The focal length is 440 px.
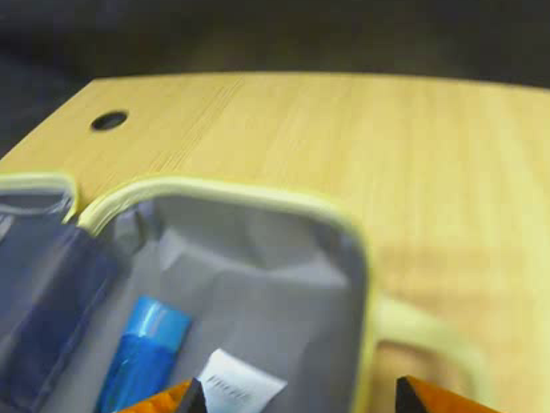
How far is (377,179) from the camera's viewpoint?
0.374 metres

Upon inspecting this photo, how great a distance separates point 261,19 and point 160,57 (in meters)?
0.159

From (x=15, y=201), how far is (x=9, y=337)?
6.39 inches

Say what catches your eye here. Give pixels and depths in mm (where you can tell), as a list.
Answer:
- small yellow-green suitcase (354,341)
- blue bottle (141,356): 237 mm
- white tube (239,401): 230 mm

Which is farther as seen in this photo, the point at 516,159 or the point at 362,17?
the point at 362,17

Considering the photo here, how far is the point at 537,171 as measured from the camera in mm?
354

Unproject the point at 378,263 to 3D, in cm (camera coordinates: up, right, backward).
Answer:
(-4.8, 7.7, -30.8)

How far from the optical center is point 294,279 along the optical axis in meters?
0.298

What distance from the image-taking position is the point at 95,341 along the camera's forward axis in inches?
10.09

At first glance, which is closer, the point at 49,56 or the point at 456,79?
the point at 456,79

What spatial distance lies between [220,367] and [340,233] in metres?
0.121

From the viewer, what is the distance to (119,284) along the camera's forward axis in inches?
11.60

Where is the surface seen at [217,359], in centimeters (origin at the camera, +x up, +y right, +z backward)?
(-10.9, -3.7, -25.4)

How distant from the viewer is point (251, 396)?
232mm

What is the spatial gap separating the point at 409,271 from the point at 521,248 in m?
0.097

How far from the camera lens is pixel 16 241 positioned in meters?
0.289

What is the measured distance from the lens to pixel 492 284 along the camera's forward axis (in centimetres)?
27.9

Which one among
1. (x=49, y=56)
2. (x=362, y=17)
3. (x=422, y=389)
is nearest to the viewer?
(x=422, y=389)
